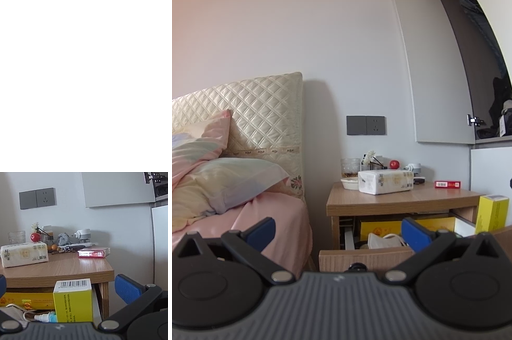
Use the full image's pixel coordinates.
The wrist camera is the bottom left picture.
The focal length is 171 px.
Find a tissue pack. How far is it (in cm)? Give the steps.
Location: (24, 254)
Endpoints: (0, 257), (47, 250)
Span in pixels = √((47 − 0)² + (257 − 250)²) = 48 px
True span ≈ 13.8 cm
Depth = focal length × true span / span in pixels = 171 × 13.8 / 48 = 49.2 cm
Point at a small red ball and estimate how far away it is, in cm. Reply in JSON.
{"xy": [35, 237], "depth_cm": 54.2}
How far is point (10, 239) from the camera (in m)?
0.70
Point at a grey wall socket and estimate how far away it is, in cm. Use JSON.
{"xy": [38, 198], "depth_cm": 81.5}
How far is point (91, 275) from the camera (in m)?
0.35
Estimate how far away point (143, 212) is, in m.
0.77
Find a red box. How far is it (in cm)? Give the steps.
Location: (93, 252)
Endpoints: (77, 252), (110, 252)
Span in pixels = 110 − 77 = 33 px
True span ≈ 9.9 cm
Depth = focal length × true span / span in pixels = 171 × 9.9 / 33 = 51.3 cm
